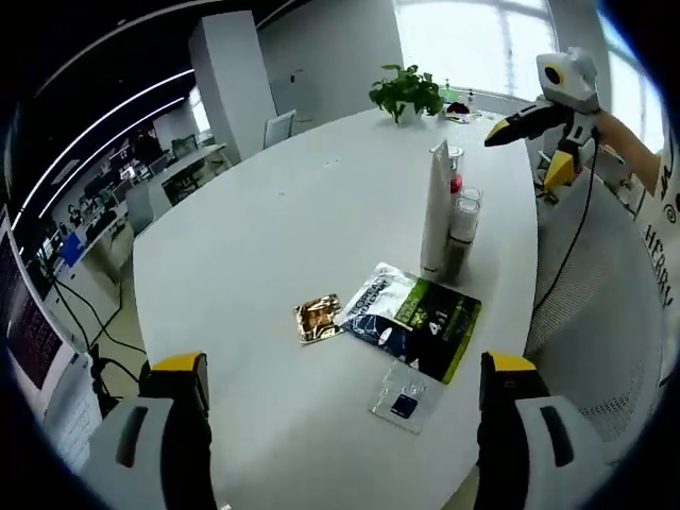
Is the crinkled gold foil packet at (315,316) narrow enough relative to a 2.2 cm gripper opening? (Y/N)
N

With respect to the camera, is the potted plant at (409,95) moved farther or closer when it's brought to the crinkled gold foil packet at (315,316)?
closer

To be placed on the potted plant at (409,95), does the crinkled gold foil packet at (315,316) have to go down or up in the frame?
up

